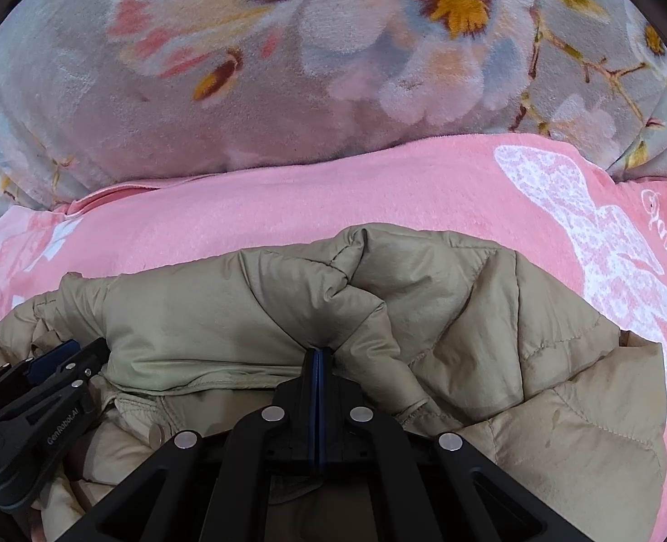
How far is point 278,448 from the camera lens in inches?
2.39

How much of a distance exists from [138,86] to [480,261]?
27.5 cm

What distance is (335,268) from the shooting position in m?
0.100

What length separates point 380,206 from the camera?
7.13 inches

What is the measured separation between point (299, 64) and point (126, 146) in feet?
0.657

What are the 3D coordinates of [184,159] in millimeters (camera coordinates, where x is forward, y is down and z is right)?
(249, -119, -155)

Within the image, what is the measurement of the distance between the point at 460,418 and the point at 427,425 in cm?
1.3

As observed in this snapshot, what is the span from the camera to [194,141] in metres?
0.227

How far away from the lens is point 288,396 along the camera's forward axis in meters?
0.081

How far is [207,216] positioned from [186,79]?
0.119 meters

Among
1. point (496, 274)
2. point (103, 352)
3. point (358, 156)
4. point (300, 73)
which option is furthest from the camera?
point (358, 156)

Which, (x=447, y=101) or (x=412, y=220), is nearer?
(x=412, y=220)

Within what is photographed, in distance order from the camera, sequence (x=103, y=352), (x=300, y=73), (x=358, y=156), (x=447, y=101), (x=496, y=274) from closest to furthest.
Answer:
(x=496, y=274) < (x=103, y=352) < (x=300, y=73) < (x=447, y=101) < (x=358, y=156)

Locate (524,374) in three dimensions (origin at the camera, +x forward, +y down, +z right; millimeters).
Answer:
(80, 36, 70)

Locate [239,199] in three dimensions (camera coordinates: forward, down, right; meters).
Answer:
(0.216, -0.059, -0.076)

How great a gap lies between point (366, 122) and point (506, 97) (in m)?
0.152

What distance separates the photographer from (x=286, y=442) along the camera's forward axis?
6.3cm

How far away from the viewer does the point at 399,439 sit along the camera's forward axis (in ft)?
0.198

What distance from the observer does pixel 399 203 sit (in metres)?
0.181

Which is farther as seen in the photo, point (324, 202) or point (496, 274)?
point (324, 202)

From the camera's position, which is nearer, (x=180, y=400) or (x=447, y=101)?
(x=180, y=400)

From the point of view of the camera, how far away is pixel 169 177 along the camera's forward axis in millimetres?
274

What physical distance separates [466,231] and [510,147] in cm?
15.5
